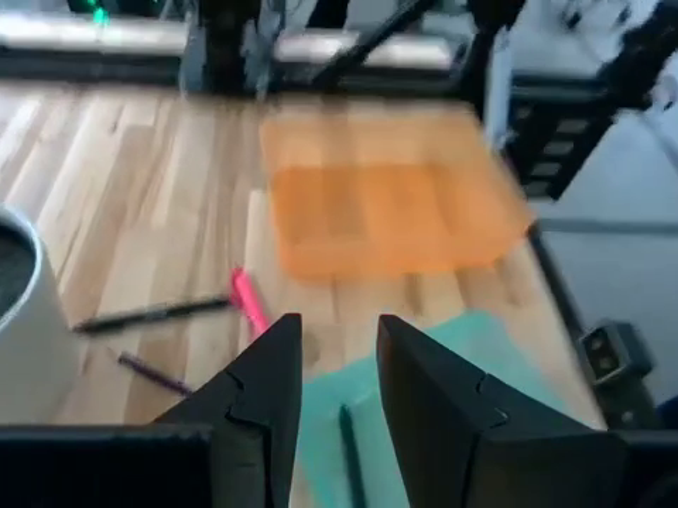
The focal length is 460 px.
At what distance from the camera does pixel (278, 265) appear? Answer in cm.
47.0 centimetres
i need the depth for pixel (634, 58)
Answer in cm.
69.2 centimetres
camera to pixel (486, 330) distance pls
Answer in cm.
38.1 centimetres
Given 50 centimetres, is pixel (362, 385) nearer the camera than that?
Yes
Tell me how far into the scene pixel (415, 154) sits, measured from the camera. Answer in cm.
59.9 centimetres
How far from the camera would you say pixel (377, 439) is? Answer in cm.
37.3 centimetres
